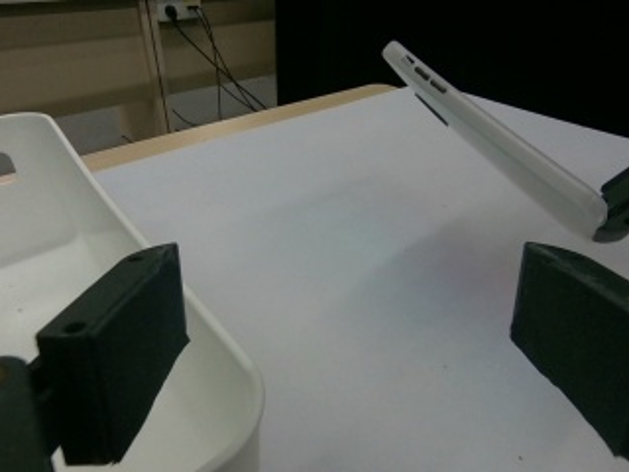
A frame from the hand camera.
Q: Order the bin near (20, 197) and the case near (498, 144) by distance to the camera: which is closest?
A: Closer: the case
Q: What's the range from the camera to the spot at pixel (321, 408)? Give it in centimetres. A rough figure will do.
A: Roughly 22 centimetres.
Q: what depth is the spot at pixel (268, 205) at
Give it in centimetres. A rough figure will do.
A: 40 centimetres.
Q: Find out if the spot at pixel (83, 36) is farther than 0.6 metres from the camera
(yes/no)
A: Yes
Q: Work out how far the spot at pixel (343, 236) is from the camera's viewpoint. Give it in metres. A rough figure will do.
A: I'd estimate 0.34 metres.
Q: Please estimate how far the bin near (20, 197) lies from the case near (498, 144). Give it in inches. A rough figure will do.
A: I get 13 inches.
